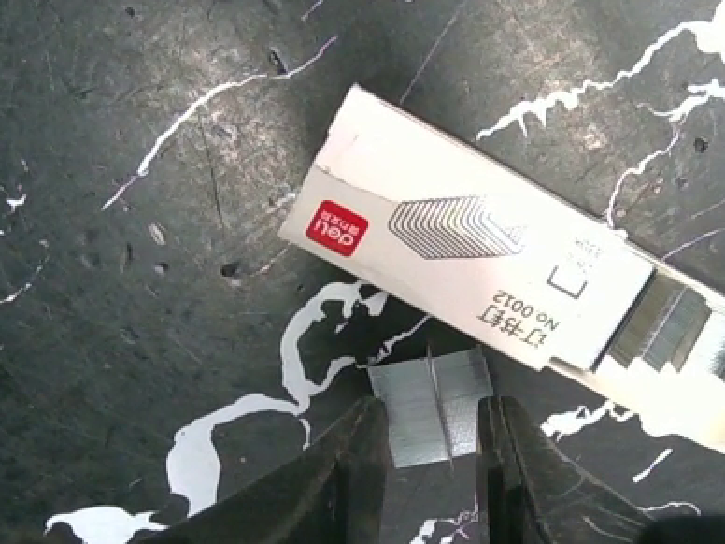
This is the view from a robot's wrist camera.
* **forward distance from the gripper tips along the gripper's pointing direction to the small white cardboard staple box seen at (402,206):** 0.009m
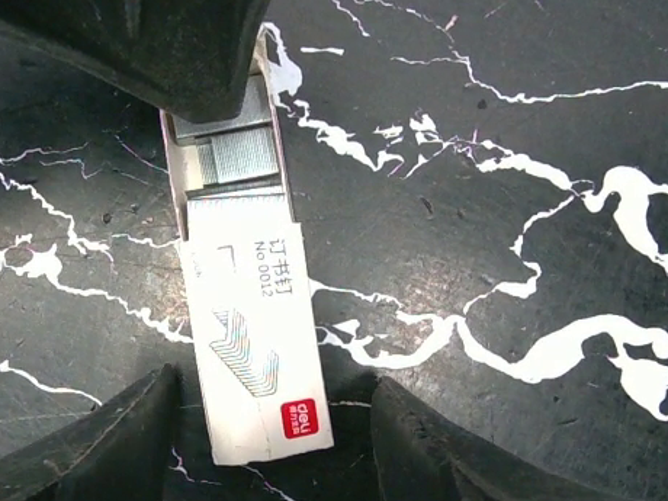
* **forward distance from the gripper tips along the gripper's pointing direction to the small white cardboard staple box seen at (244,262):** 0.008m
